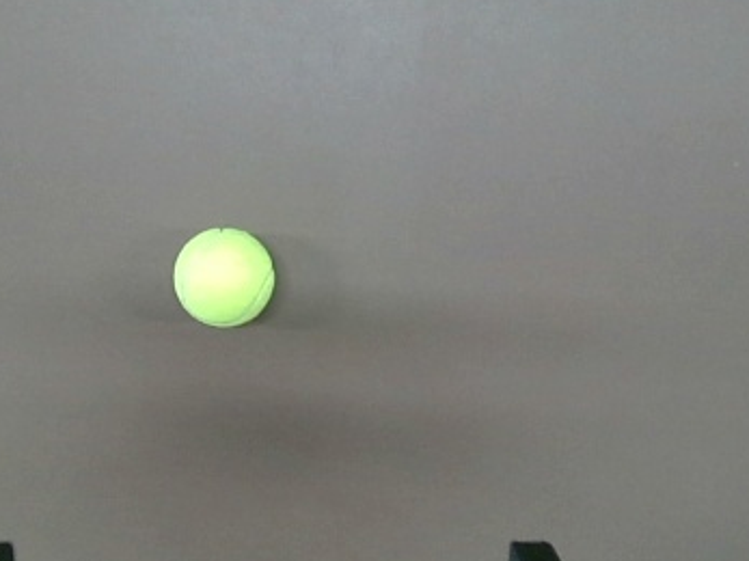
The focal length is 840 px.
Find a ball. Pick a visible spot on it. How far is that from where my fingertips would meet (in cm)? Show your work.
Where the fingertips would meet: at (265, 556), depth ~ 16.4 cm
Ball: at (221, 277), depth ~ 53.3 cm
Ahead = object depth - fingertip depth = 53.3 - 16.4 = 36.9 cm
Right of the fingertips ~ -5.1 cm
Down from the fingertips ~ -3.9 cm
Distance = sqrt(ahead**2 + right**2 + down**2) = sqrt(36.9**2 + (-5.1)**2 + (-3.9)**2) = 37.5 cm
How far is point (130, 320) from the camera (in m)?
0.589
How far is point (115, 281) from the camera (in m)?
0.586
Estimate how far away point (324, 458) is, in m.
0.597
